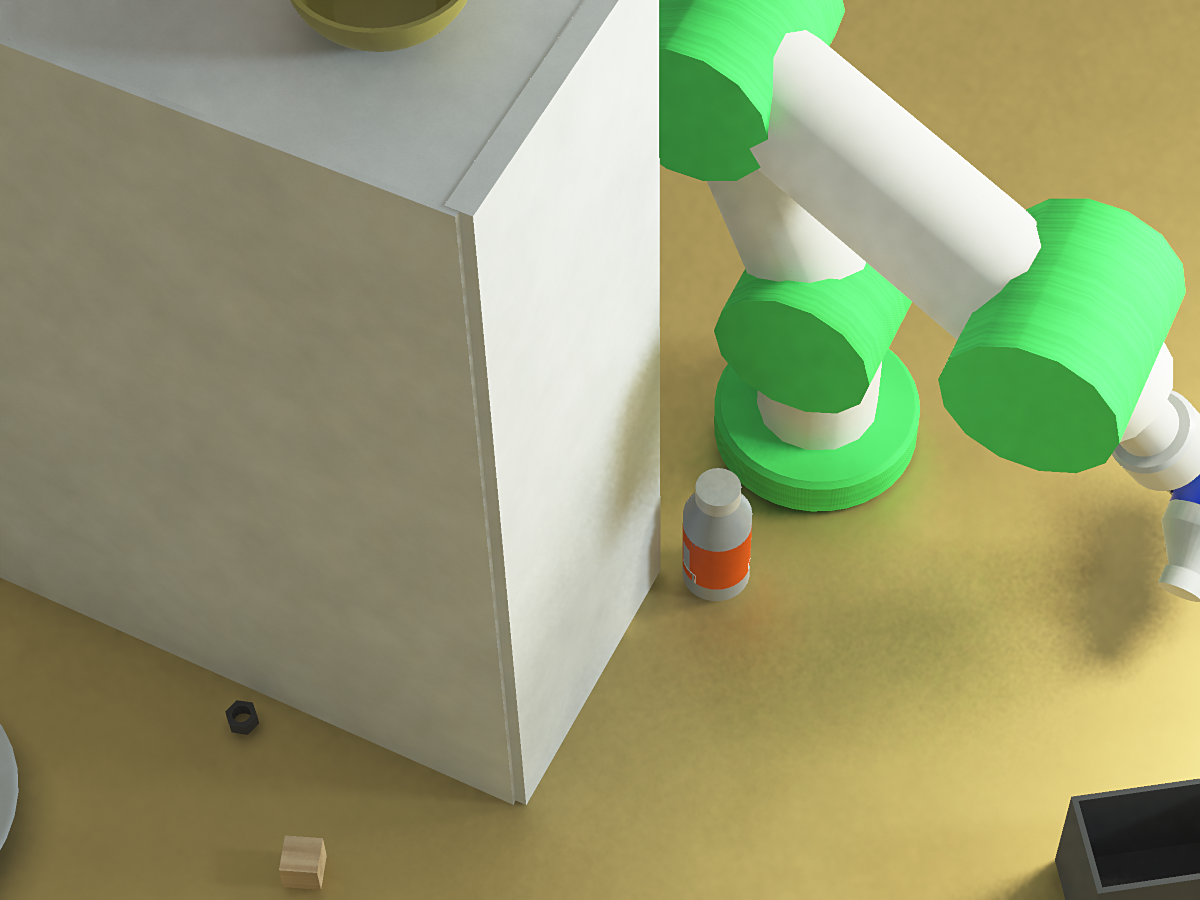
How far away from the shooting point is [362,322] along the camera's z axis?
1.412 metres

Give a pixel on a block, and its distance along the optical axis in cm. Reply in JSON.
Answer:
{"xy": [302, 862], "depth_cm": 174.4}

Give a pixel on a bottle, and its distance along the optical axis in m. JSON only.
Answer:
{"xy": [716, 537], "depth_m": 1.815}

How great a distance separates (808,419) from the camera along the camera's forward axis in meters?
1.875

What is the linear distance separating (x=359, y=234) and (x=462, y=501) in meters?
0.213

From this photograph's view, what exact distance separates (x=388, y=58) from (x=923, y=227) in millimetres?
382

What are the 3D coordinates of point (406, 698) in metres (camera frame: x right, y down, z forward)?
(-0.123, 0.157, 1.742)

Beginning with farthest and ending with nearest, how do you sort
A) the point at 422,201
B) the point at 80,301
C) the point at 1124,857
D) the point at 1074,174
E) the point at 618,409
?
the point at 1074,174 > the point at 1124,857 > the point at 618,409 > the point at 80,301 > the point at 422,201

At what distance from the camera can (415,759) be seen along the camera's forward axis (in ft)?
5.934

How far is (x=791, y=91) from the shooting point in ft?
5.329

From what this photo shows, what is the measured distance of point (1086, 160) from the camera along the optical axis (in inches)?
82.43

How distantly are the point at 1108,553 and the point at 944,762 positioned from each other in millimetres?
203

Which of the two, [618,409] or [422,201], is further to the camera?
[618,409]

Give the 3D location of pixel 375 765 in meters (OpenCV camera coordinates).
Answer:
(-0.148, 0.208, 1.810)

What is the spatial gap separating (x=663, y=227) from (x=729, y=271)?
65 millimetres

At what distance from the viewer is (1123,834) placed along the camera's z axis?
1.737m

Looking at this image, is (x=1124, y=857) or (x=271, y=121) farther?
(x=1124, y=857)

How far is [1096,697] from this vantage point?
1.828 metres

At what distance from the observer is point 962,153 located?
2.100m
